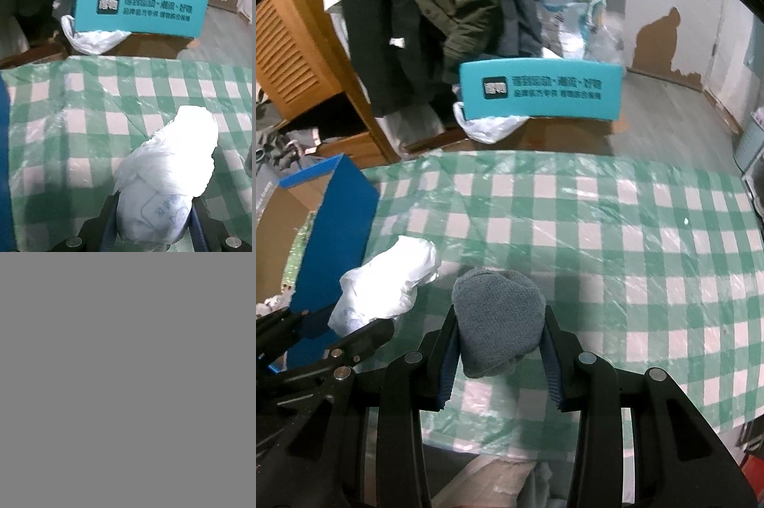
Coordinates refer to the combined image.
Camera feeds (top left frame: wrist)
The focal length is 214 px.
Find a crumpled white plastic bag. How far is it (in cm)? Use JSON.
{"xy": [171, 169], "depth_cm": 10.6}
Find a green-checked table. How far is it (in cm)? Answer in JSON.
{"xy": [90, 127], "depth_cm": 26.4}
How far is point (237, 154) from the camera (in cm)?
32.8
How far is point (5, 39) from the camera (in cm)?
54.0
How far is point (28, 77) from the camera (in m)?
0.281
